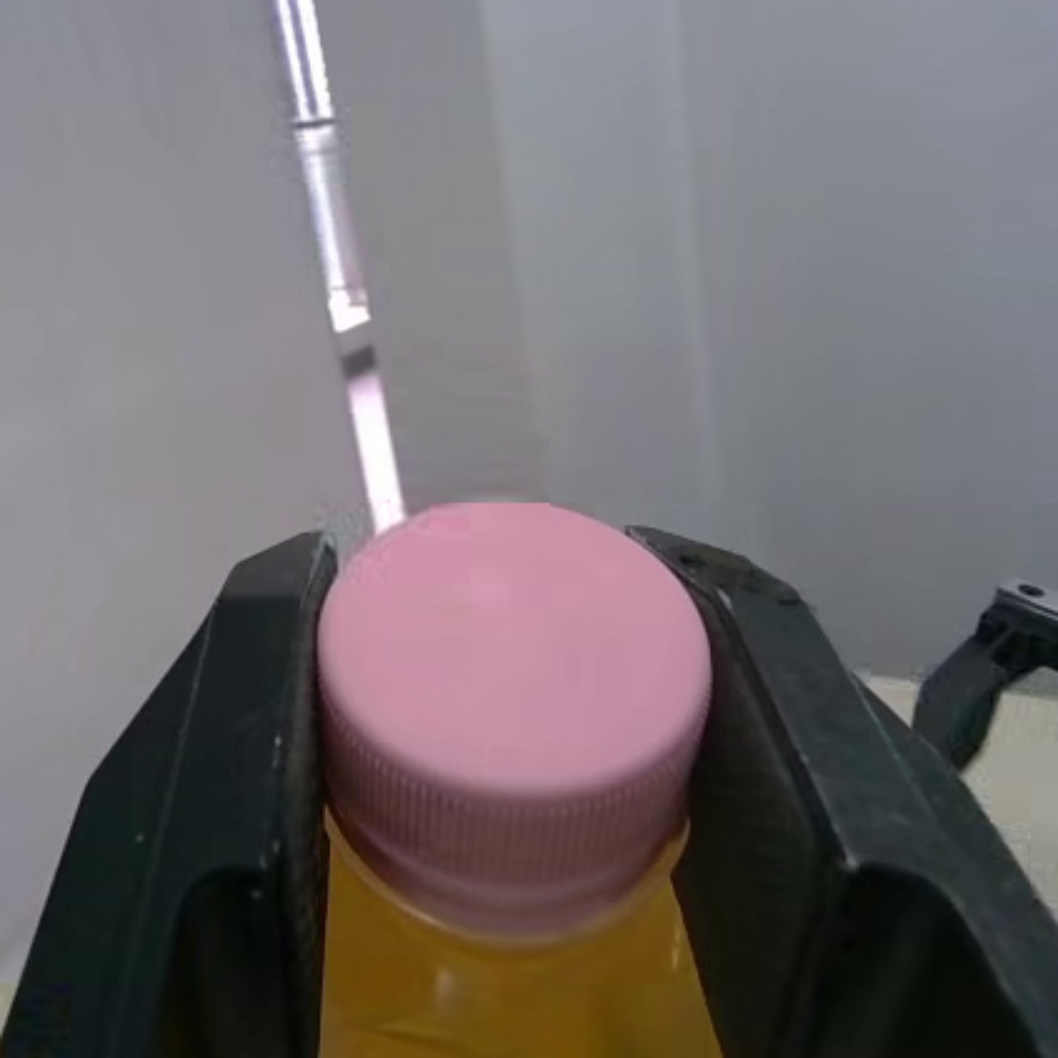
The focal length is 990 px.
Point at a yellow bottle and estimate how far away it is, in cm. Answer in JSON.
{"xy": [516, 676], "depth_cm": 7.2}
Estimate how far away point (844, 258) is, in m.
0.845
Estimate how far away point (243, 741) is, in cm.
6.6
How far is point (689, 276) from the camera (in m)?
0.895
